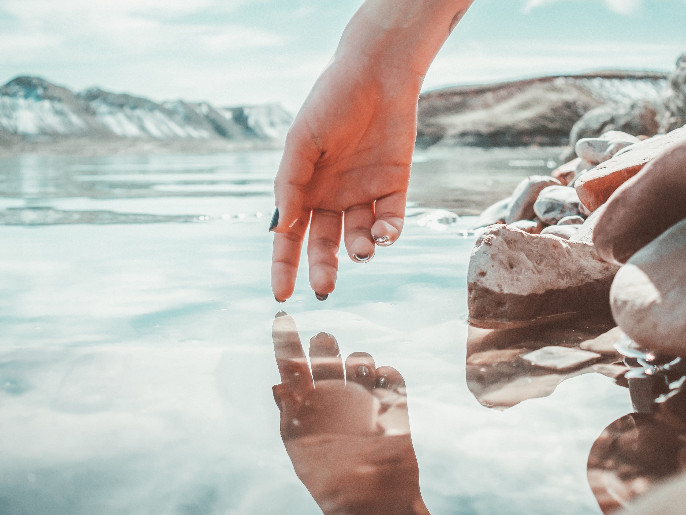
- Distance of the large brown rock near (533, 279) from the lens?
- 0.677 m
